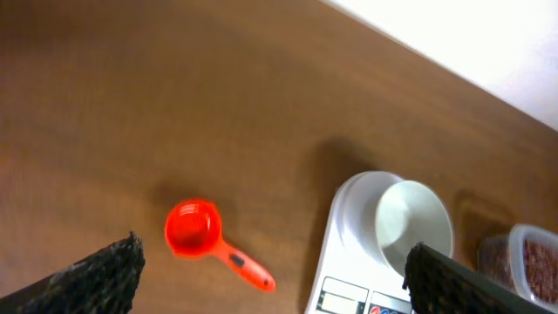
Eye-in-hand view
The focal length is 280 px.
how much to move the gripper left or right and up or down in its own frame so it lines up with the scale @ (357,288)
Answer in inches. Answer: right 4.0 in, down 9.3 in
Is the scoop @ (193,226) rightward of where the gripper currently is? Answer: no
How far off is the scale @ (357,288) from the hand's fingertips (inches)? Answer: 12.3 in
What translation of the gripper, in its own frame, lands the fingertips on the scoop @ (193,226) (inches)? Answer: left 3.8 in, down 5.3 in, forward 7.0 in
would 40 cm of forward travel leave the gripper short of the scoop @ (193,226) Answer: no
